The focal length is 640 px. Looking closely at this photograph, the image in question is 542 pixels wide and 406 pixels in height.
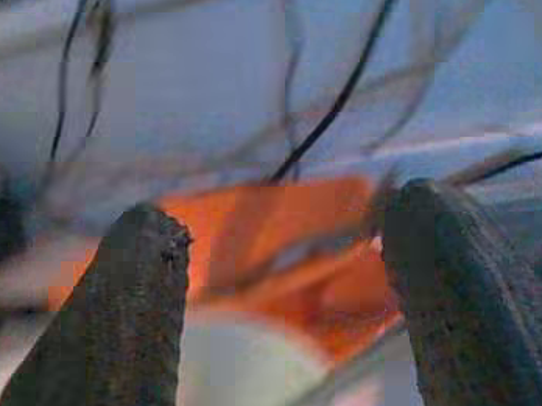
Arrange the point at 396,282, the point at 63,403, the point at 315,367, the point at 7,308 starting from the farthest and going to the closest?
the point at 7,308, the point at 315,367, the point at 396,282, the point at 63,403

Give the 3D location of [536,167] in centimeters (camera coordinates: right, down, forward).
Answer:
(20.8, -2.8, 49.9)

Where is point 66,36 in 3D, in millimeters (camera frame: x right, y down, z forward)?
(-188, -152, 557)

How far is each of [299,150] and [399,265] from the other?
0.44m

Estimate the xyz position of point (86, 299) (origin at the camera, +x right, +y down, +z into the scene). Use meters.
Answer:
(-0.022, 0.011, 0.073)

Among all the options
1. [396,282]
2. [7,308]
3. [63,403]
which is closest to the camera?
[63,403]

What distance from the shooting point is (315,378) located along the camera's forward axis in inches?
7.98

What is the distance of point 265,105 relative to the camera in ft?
1.74

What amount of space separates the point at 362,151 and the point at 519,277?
47.4 cm

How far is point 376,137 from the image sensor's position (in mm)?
534

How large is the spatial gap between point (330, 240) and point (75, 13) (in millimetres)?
340

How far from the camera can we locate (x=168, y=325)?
81 millimetres

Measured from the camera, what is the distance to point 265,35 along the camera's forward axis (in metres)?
0.52

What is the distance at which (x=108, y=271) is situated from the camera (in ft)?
0.26

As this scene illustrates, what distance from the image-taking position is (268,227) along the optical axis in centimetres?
43.7

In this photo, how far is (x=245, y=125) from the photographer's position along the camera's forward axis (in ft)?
1.78

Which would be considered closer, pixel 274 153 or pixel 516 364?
pixel 516 364

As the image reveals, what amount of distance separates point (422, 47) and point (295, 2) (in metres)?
0.11

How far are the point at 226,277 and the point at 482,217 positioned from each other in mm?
339

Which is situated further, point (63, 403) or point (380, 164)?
point (380, 164)

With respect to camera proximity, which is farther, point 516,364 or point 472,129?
point 472,129

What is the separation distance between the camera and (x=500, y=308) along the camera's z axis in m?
0.07

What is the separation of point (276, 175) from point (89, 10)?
0.22 m
